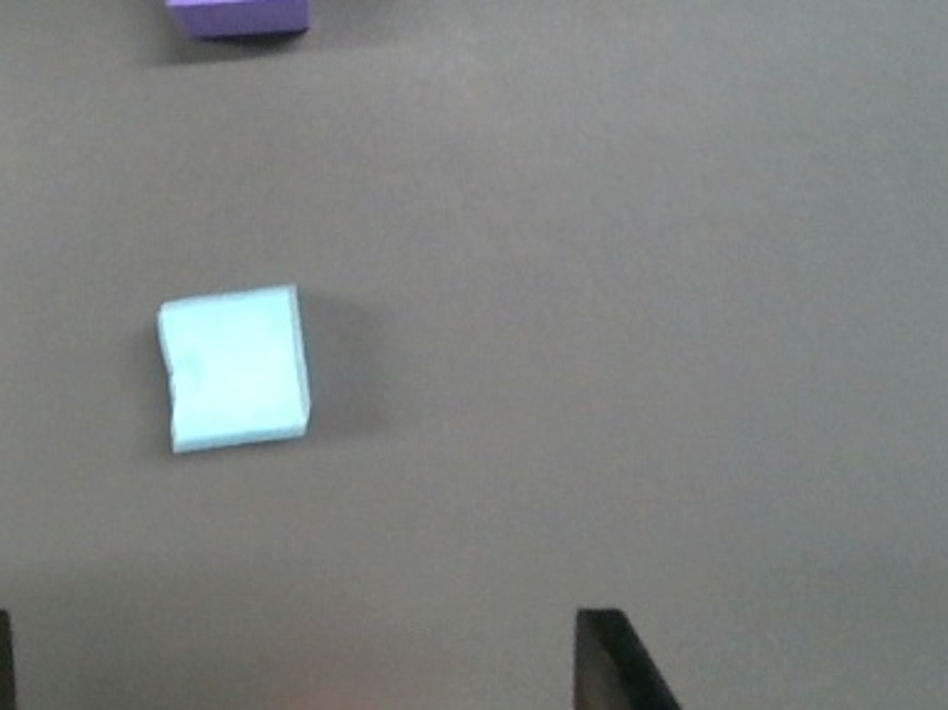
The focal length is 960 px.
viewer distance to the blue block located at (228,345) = 45.1 cm.
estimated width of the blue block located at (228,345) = 6.3 cm.
